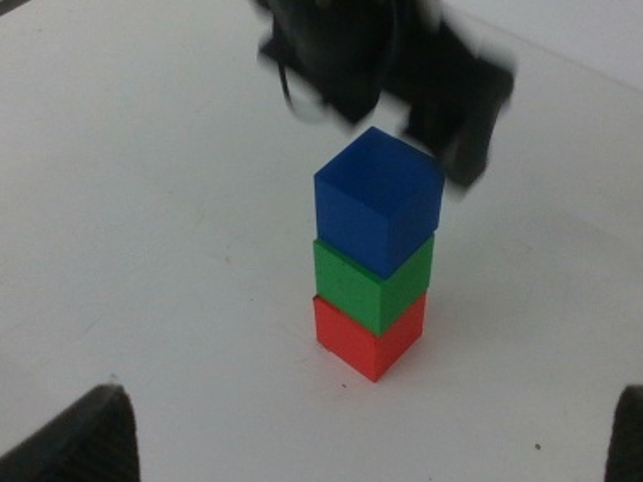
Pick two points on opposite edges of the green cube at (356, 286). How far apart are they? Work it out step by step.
Actual span: about 6.6 cm
Endpoints: (317, 288), (428, 284)
Span in pixels = sqrt((428 - 317)^2 + (288 - 284)^2) = 111 px
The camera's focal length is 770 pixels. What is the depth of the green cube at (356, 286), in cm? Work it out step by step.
Distance = focal length * actual span / span in pixels = 770 * 6.6 / 111 = 45.8 cm
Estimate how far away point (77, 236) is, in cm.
56.8
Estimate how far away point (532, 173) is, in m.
0.60
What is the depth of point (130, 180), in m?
0.60
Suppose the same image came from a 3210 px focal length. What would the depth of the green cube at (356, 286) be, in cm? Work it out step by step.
Distance = focal length * actual span / span in pixels = 3210 * 6.6 / 111 = 190.9 cm
